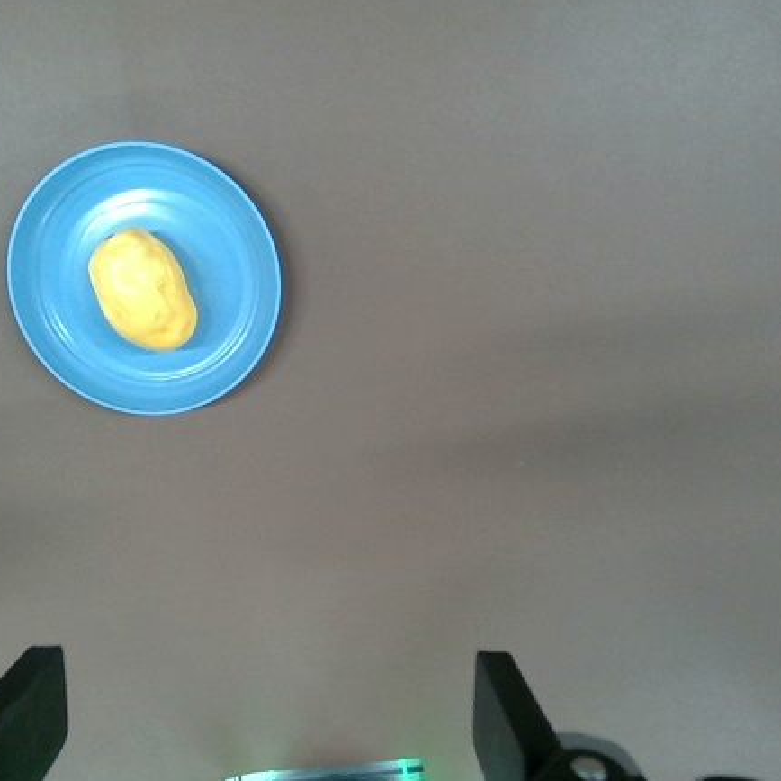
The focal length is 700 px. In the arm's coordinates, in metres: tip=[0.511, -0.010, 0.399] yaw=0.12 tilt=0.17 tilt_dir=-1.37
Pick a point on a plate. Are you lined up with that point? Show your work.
Plate: pixel (161, 189)
Spot straight below the gripper: (296, 346)
Error right in the image ≈ -0.095 m
Error up in the image ≈ 0.119 m
Image right, in the arm's axes = (cos(yaw), sin(yaw)) = (cos(0.12), sin(0.12)) = (0.993, 0.120)
Image up, in the arm's axes = (-sin(yaw), cos(yaw)) = (-0.120, 0.993)
Move = error right × image right + error up × image up = -0.095 × (0.993, 0.120) + 0.119 × (-0.120, 0.993) = (-0.109, 0.107) m
Goal = tip + move = (0.511, -0.010) + (-0.109, 0.107) = (0.402, 0.097) m
Length of the move = √((-0.109)² + 0.107²) = 0.153 m
Lined up (within 0.02 m)? 0.153 ≥ 0.02, so no
